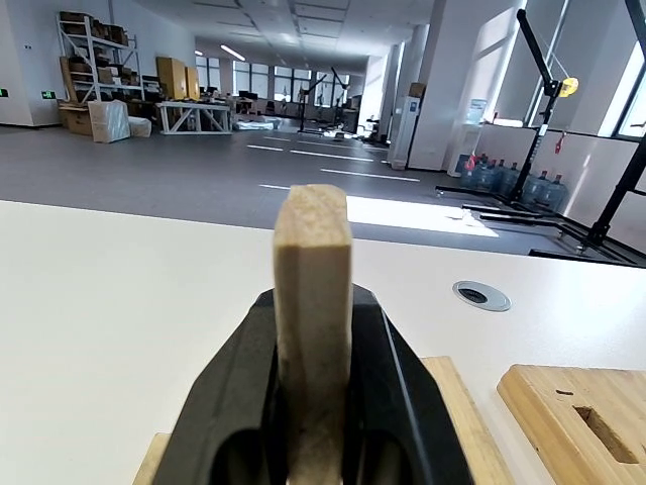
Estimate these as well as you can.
Give me the depth of pixel (52, 432).
16.3 cm
Tell me if the short wooden bar at (314, 304) is farther away than pixel (503, 276). (yes/no)
no
what depth is pixel (52, 224) at
38.4 cm
Estimate the distance between the camera and pixel (20, 252).
32.0 cm
Depth reading at pixel (21, 446)?
15.5 cm
